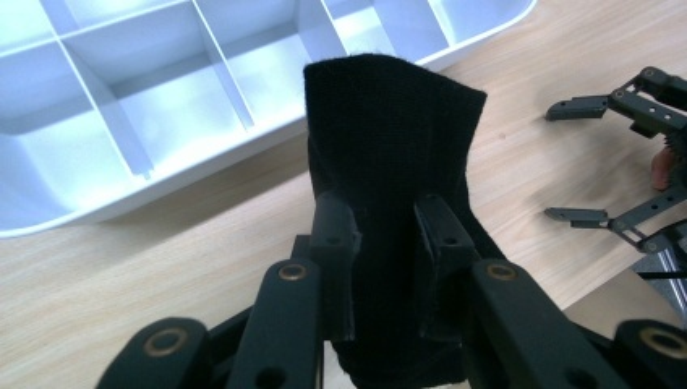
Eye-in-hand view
Q: Find the depth of the cloth located at <389, 136>. Give it in centimeters.
A: 9.0
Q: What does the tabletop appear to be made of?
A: The tabletop appears to be made of light-coloured wood or a wood-effect laminate.
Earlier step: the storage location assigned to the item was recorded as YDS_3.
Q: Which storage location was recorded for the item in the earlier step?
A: YDS_3
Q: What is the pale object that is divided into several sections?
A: It is a white tray or storage box with multiple compartments.
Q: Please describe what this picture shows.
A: A dark two-fingered gripper holds a piece of black fabric, possibly a sock, above a light wood-grain table, with a white compartmented tray behind it and another gripper visible at the right.
Q: What distance separates pixel <506, 75> from the camera (centimeters)?
A: 28.8
